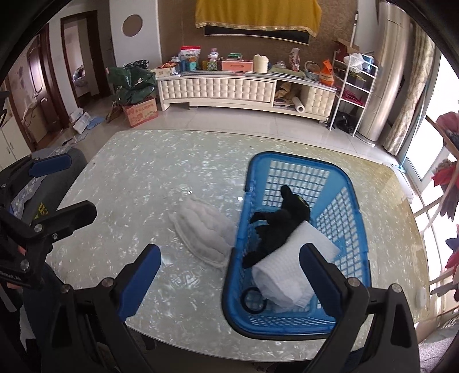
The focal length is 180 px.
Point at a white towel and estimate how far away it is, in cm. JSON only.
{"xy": [208, 233], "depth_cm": 30.8}
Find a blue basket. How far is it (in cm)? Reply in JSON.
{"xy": [324, 185], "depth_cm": 29.5}
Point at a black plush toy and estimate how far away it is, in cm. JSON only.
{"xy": [283, 222], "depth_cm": 25.4}
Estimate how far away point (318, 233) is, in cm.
24.2
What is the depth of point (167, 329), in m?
0.214
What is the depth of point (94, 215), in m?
0.094
